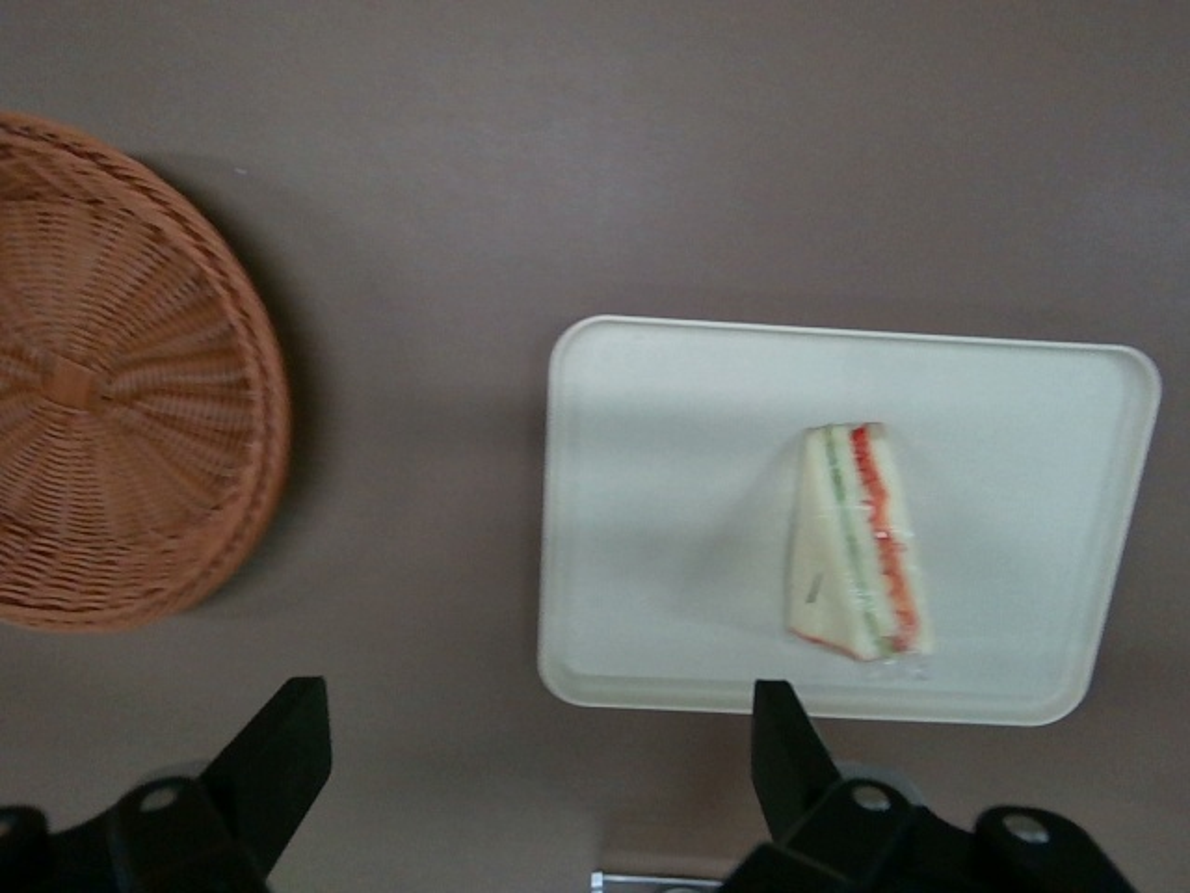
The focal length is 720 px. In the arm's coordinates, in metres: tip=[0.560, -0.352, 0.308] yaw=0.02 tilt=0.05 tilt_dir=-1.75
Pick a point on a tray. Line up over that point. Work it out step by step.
Tray: pixel (679, 419)
Where the gripper would land: (583, 435)
Error right in the picture ≈ 0.061 m
Error up in the picture ≈ 0.010 m
Picture right, in the arm's axes = (cos(yaw), sin(yaw)) = (cos(0.02), sin(0.02)) = (1.000, 0.020)
Picture up, in the arm's axes = (-sin(yaw), cos(yaw)) = (-0.020, 1.000)
Move = error right × picture right + error up × picture up = 0.061 × (1.000, 0.020) + 0.010 × (-0.020, 1.000) = (0.061, 0.011) m
Target = tip + move = (0.560, -0.352) + (0.061, 0.011) = (0.621, -0.341) m
Distance to move = √(0.061² + 0.011²) = 0.062 m
Lined up before moving (within 0.02 m)? 0.062 ≥ 0.02, so no
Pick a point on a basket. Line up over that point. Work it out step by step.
Basket: pixel (145, 395)
Where the gripper would land: (583, 435)
Error right in the picture ≈ -0.269 m
Error up in the picture ≈ 0.029 m
Picture right, in the arm's axes = (cos(yaw), sin(yaw)) = (cos(0.02), sin(0.02)) = (1.000, 0.020)
Picture up, in the arm's axes = (-sin(yaw), cos(yaw)) = (-0.020, 1.000)
Move = error right × picture right + error up × picture up = -0.269 × (1.000, 0.020) + 0.029 × (-0.020, 1.000) = (-0.270, 0.024) m
Target = tip + move = (0.560, -0.352) + (-0.270, 0.024) = (0.290, -0.328) m
Distance to move = √((-0.270)² + 0.024²) = 0.271 m
Lined up before moving (within 0.02 m)? 0.271 ≥ 0.02, so no
